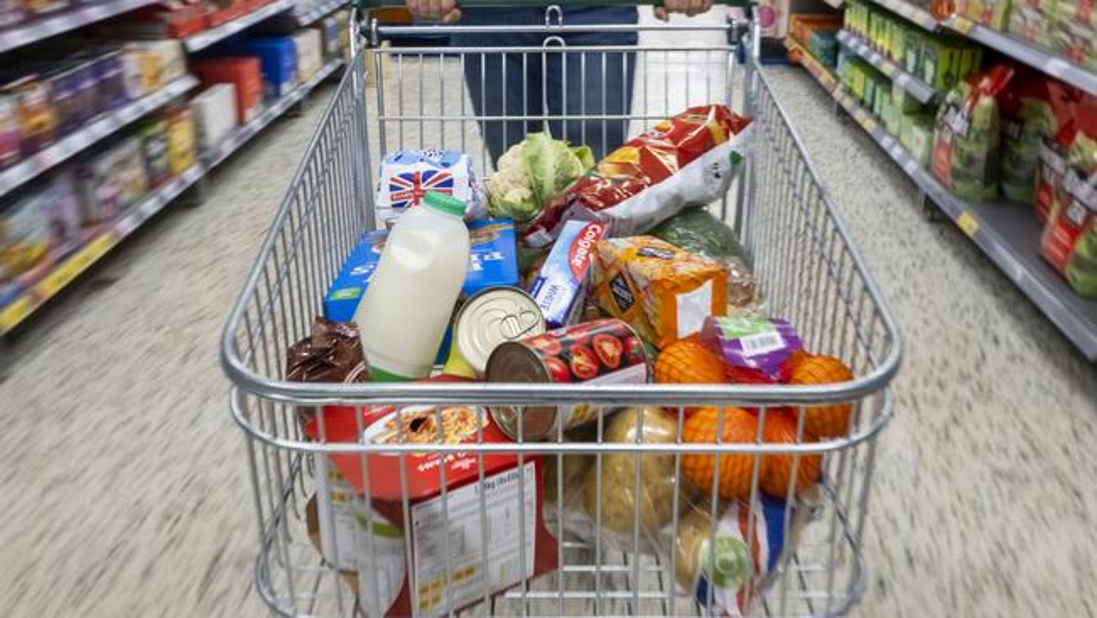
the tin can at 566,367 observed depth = 3.8 feet.
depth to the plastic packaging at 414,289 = 4.3 feet.
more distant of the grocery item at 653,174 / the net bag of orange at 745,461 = The grocery item.
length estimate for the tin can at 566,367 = 0.4 feet.
